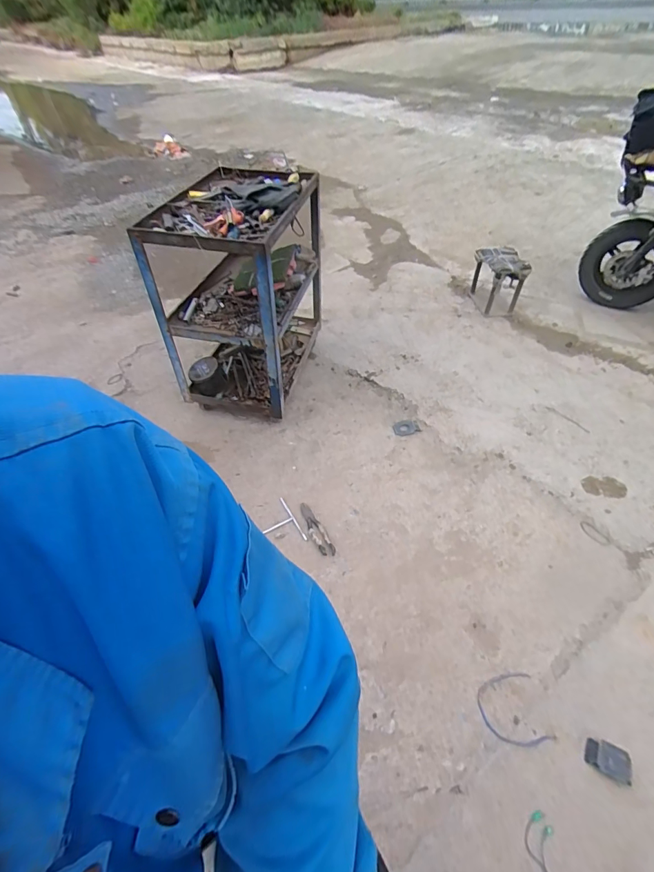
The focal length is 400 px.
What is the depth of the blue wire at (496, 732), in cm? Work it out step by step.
Edges: (502, 673), (532, 748)
Physical size ≈ 18.2 cm
Size in pixels = √((532 - 502)² + (748 - 673)²) = 81 px
Distance from the camera = focal length × physical size / size in pixels = 400 × 18.2 / 81 = 89.9 cm
